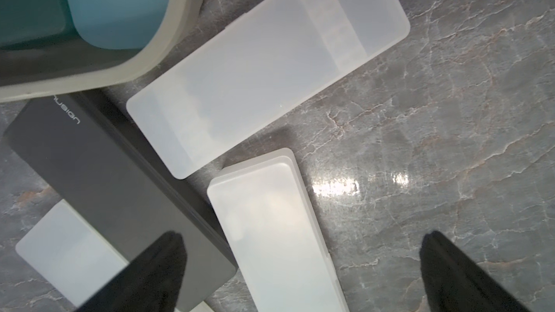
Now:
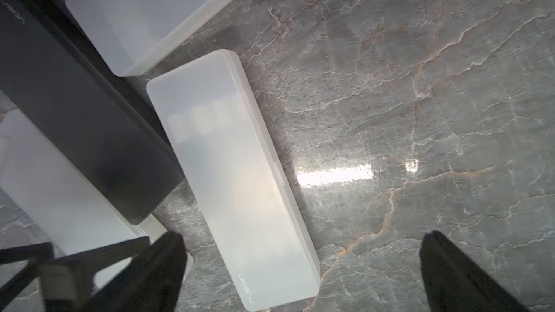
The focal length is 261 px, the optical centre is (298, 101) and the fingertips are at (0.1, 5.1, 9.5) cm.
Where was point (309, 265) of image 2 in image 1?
out of view
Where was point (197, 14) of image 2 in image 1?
[261, 125]
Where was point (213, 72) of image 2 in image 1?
[275, 175]
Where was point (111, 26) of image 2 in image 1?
[173, 130]
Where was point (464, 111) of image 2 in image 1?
[502, 211]
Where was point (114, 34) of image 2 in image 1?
[175, 137]
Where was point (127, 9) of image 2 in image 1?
[191, 117]
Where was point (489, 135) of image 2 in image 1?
[522, 233]
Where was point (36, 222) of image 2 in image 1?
[67, 297]
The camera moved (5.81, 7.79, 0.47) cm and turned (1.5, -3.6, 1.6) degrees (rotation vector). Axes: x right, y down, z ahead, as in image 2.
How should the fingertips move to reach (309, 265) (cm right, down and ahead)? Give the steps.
Match in image 1: out of view, so can't triangulate
Estimated depth ≈ 20.5 cm
Right of the camera ≈ 0.9 cm
Down from the camera ≈ 12.0 cm
Offset = (right, down, depth) - fingertips = (0.9, 12.0, 20.5) - (0.1, 5.1, 9.5) = (0.8, 6.9, 11.0) cm
Between the fingers? no
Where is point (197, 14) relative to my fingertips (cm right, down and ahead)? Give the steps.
Match in image 1: (261, 125)
Lens distortion: small
Corrected for the turn = (261, 125) rotated by (-1.5, 3.6, -1.6) degrees = (278, 133)
Shift in y = 133 - 14 = 119 px
Pixels from centre = 133 - 101 = 32 px
Depth = (focal length · move down - pixels from centre · move ahead) / shift = (261 · 7.79 - 32 · 0.47) / 119 = (2033.19 - 15.04) / 119 = 2018.15 / 119 = 17.0 cm
Right of the camera ≈ -6.6 cm
Down from the camera ≈ -5.3 cm
Offset = (right, down, depth) - fingertips = (-6.6, -5.3, 17.0) - (0.1, 5.1, 9.5) = (-6.7, -10.4, 7.5) cm
Between the fingers? no
